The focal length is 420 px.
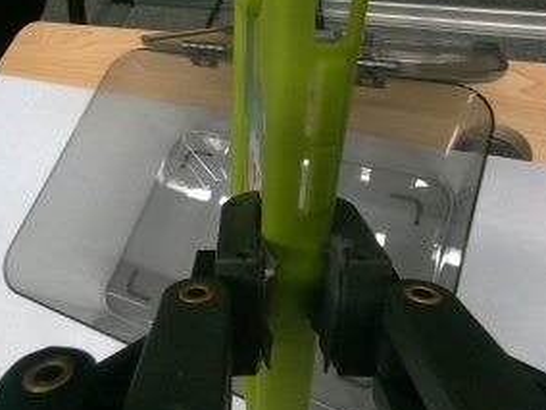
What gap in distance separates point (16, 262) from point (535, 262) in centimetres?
30.7

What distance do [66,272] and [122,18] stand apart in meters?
1.39

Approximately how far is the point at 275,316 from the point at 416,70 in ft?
0.57

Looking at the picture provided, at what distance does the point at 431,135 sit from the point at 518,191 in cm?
6.9

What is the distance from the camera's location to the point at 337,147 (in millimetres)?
78

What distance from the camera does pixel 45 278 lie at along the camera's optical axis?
0.25 m

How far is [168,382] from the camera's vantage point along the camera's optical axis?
0.170ft

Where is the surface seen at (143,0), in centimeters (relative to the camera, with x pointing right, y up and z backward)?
(-45.2, 70.8, -141.6)

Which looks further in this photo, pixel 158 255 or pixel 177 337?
pixel 158 255

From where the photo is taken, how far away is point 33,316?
12.65 inches

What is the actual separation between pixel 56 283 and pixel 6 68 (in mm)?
360

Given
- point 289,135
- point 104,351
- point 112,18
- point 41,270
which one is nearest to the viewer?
point 289,135

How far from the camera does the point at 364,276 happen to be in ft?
0.26

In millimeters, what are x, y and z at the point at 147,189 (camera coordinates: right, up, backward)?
(-105, 13, -340)

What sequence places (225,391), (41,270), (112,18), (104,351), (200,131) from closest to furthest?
(225,391)
(41,270)
(104,351)
(200,131)
(112,18)

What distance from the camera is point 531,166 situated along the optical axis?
0.28m

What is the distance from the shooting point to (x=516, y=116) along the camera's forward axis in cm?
31.9

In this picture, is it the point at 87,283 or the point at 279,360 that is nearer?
the point at 279,360

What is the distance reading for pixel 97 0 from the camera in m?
1.47

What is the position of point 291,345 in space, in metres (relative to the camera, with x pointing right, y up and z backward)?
(0.004, -0.031, -0.093)

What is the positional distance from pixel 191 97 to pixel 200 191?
0.241ft

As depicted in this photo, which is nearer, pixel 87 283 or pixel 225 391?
pixel 225 391

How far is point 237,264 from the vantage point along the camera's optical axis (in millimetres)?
77
